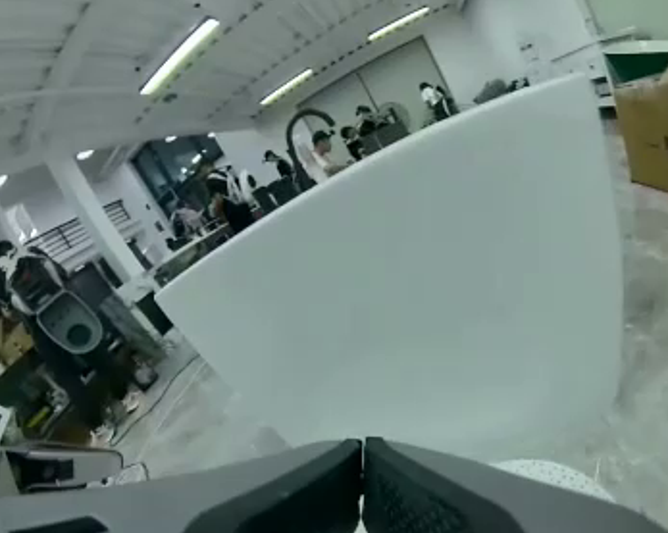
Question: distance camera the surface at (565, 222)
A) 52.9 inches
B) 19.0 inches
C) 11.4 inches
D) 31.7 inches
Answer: C)

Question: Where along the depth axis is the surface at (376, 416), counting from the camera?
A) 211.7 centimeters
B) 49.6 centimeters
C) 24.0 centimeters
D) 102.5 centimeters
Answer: B)

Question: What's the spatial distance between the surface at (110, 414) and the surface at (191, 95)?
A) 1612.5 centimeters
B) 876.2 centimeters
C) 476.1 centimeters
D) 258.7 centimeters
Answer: C)

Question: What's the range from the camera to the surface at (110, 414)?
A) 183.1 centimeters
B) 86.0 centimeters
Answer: A)

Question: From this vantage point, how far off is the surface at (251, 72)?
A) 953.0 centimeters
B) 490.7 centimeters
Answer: B)

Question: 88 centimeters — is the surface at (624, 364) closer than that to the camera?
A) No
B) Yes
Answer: B)

